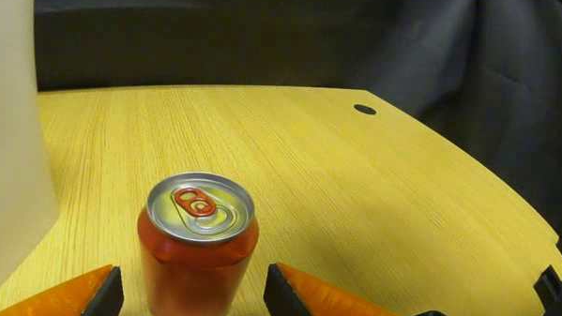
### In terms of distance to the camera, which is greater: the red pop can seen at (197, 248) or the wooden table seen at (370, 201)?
It would be the wooden table.

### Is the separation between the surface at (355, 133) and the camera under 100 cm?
yes

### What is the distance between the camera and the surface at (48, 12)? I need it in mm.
It's roughly 306 mm from the lens.

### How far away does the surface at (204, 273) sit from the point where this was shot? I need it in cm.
I'd say 11.8 cm.

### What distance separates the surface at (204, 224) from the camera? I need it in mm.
The surface at (204, 224) sits about 120 mm away.

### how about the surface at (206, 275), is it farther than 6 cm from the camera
yes

